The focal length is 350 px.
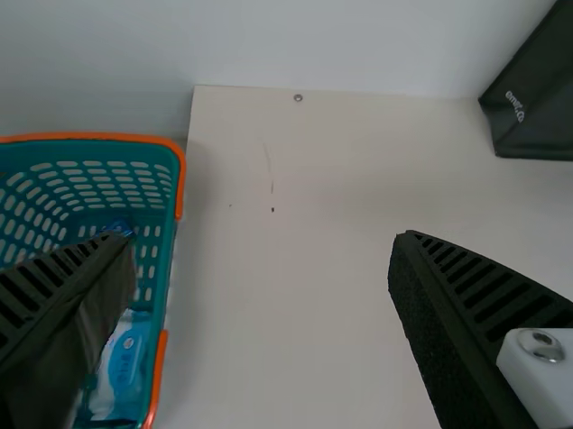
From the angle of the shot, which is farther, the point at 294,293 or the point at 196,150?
the point at 196,150

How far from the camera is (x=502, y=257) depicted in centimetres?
48.7

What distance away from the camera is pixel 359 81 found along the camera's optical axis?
1.893ft

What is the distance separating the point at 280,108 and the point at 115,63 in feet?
0.857

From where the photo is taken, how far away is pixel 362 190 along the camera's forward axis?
51.5cm

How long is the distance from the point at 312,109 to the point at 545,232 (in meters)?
0.395

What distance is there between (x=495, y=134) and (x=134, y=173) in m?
0.572

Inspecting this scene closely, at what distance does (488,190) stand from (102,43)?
2.005ft

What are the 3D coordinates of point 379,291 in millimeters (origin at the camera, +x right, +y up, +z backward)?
(119, -99, -453)

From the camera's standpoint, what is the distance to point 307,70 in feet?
1.815

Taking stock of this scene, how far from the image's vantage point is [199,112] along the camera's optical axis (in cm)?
55.4

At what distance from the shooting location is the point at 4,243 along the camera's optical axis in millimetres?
467

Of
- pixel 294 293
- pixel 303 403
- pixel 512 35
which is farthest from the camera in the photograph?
pixel 512 35

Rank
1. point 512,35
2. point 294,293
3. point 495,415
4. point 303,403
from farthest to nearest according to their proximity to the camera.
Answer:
point 512,35, point 294,293, point 303,403, point 495,415

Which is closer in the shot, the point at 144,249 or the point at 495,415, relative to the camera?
the point at 495,415

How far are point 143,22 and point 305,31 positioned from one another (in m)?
0.223

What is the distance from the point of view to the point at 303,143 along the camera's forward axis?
21.35 inches

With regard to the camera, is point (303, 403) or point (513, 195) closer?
point (303, 403)

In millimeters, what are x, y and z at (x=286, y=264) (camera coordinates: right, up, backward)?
(0, -65, -459)

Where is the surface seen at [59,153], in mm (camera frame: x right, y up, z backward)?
(-315, 84, -482)

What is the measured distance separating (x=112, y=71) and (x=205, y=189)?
249 millimetres

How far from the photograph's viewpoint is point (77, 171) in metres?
0.519

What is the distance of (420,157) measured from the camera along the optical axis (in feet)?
1.801
